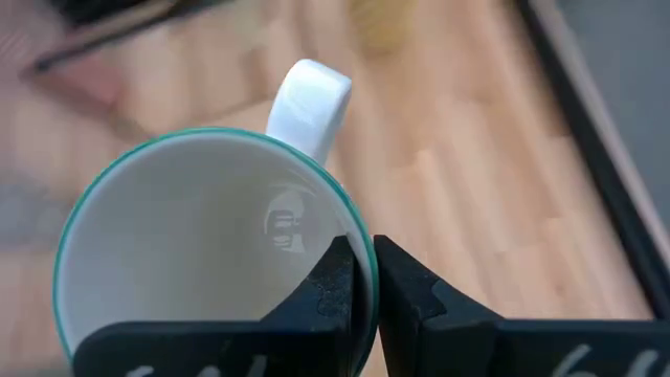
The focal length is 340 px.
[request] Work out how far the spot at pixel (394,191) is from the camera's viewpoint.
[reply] The camera's distance to the spot at pixel (394,191) comes out to 37 centimeters.
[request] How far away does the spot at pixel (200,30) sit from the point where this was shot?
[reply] Relative to the camera, the spot at pixel (200,30) sits at a depth of 47 centimeters.
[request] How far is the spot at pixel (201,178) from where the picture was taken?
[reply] Relative to the camera, the spot at pixel (201,178) sits at a depth of 12 centimeters.
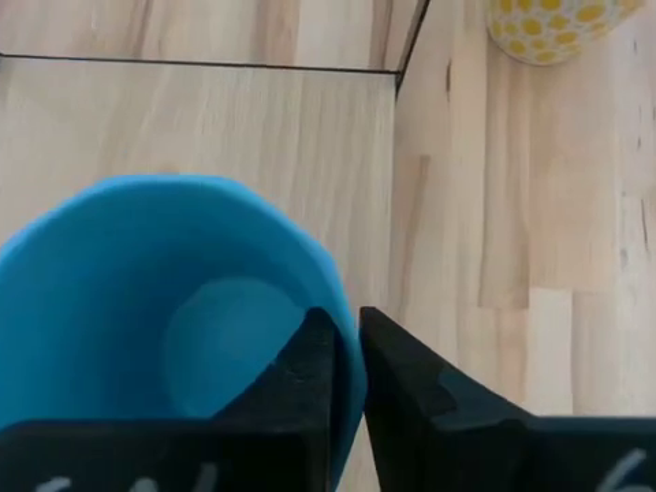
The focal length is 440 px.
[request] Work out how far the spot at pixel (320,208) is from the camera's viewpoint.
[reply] The camera's distance to the spot at pixel (320,208) comes out to 20 centimeters.
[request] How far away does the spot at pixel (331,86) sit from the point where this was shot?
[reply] Relative to the camera, the spot at pixel (331,86) sits at a depth of 21 centimeters.
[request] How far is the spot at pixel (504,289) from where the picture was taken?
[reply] Relative to the camera, the spot at pixel (504,289) sits at a depth of 24 centimeters.
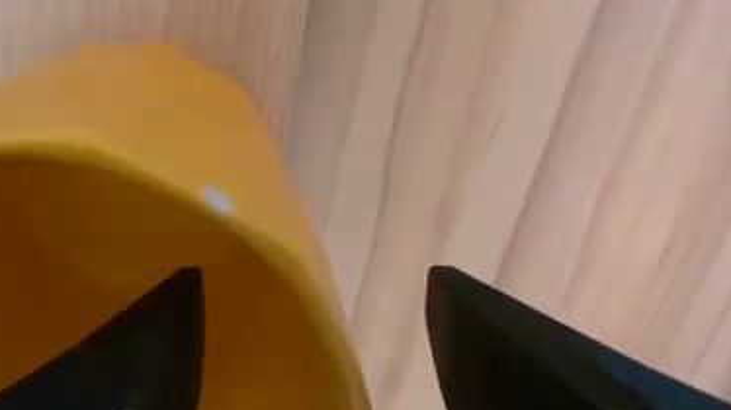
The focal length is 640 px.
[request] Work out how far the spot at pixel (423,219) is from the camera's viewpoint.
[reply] The camera's distance to the spot at pixel (423,219) comes out to 24 centimeters.
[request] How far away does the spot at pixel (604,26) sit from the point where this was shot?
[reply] Relative to the camera, the spot at pixel (604,26) sits at a depth of 22 centimeters.
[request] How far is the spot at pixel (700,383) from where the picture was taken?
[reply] Relative to the camera, the spot at pixel (700,383) sits at a depth of 31 centimeters.
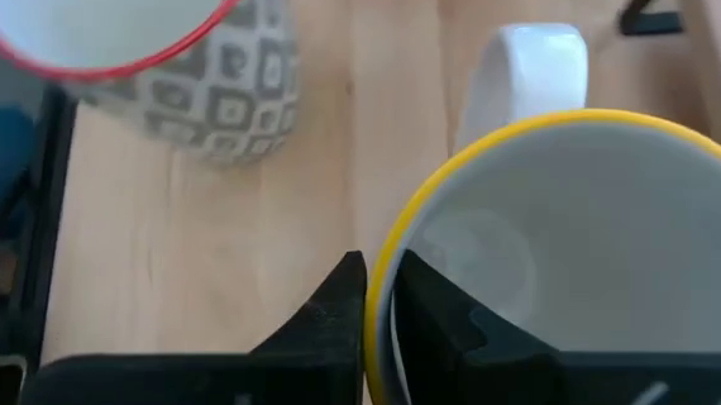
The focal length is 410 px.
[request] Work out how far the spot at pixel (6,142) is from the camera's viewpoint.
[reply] The camera's distance to the spot at pixel (6,142) comes out to 21 centimeters.
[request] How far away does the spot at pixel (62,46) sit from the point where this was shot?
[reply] Relative to the camera, the spot at pixel (62,46) sits at a depth of 11 centimeters.
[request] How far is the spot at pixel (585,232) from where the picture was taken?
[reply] Relative to the camera, the spot at pixel (585,232) sits at a depth of 11 centimeters.
